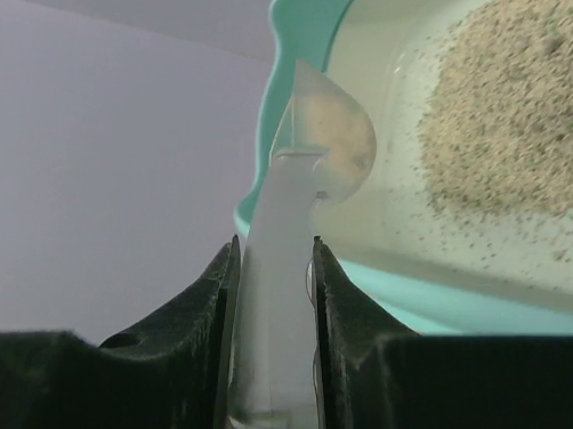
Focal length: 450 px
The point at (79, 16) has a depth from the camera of 69.9 cm.
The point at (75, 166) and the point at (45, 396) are 75.4 cm apart.
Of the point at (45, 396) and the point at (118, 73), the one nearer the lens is the point at (45, 396).
